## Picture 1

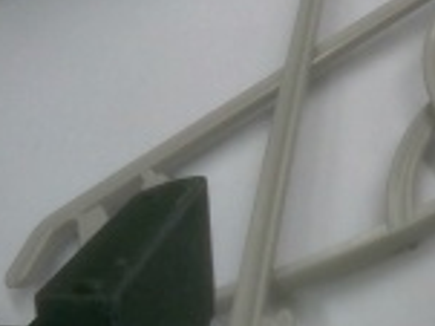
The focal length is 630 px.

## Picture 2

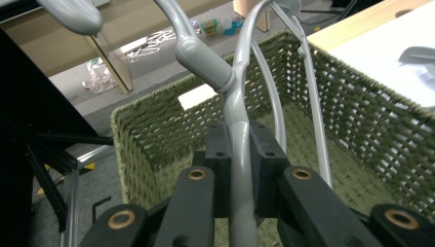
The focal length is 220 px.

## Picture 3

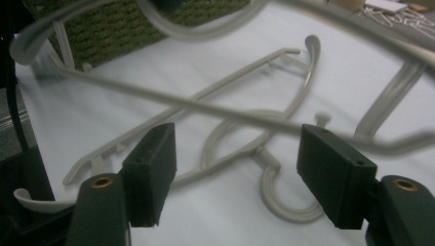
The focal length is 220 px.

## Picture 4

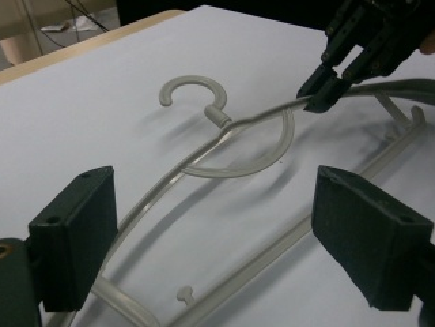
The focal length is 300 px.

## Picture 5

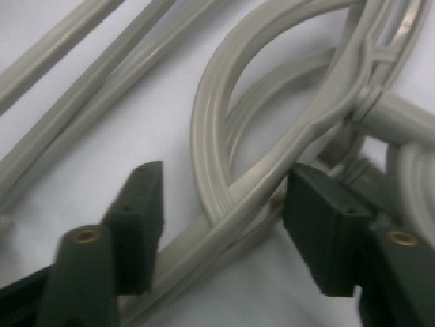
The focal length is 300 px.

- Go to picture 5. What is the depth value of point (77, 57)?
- 15.8 cm
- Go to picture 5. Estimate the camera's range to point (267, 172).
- 8.5 cm
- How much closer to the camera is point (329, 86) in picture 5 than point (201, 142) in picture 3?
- 16.4 cm
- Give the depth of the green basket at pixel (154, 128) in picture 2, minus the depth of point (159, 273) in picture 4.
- 11.1 cm
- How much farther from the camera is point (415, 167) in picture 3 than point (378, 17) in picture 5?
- 13.0 cm
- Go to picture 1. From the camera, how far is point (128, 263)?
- 8.0 cm
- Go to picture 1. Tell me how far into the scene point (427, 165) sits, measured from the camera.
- 23.0 cm
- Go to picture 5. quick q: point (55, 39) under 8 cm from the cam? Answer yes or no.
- No
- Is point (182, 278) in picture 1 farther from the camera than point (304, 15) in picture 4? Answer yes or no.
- No
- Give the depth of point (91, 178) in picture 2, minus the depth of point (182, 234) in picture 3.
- 96.9 cm
